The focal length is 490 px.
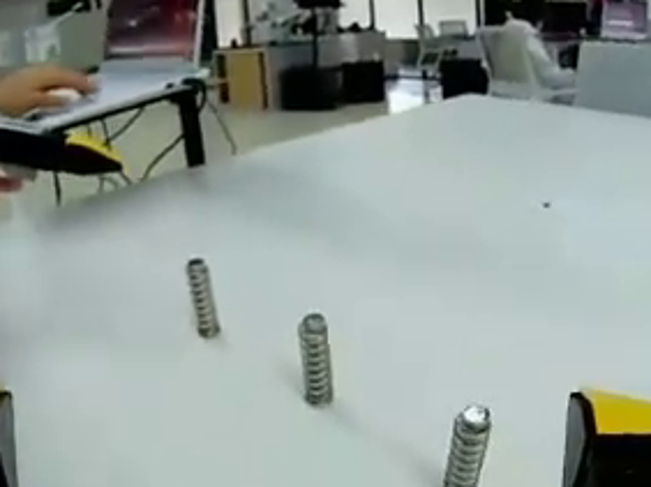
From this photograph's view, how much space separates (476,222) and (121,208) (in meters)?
0.439

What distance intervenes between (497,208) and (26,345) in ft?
1.549

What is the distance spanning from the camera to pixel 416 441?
240 mm

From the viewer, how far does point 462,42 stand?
16.772 feet

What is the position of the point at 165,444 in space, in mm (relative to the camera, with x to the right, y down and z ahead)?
(-84, 112, 243)

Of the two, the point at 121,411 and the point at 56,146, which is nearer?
the point at 121,411

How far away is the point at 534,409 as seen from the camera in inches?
9.75

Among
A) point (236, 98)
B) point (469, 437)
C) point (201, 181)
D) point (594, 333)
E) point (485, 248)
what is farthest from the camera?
point (236, 98)

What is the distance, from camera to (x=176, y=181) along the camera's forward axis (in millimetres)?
693

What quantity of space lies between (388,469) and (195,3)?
0.575 m

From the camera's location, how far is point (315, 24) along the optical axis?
5.099 m

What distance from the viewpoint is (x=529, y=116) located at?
3.107ft

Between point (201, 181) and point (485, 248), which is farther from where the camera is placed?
point (201, 181)

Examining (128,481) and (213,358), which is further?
(213,358)

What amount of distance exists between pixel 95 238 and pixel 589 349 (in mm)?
492

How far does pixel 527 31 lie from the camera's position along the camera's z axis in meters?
2.413

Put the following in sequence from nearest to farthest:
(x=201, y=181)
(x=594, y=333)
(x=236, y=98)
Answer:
(x=594, y=333)
(x=201, y=181)
(x=236, y=98)

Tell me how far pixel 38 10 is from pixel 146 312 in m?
6.061

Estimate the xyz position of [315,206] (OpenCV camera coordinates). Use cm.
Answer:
(-1.2, -4.2, 56.1)

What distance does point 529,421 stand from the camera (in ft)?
0.787

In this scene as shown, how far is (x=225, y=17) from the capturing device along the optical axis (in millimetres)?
5439

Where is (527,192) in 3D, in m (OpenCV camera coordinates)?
(0.241, -0.055, 0.548)

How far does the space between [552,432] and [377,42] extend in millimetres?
5856
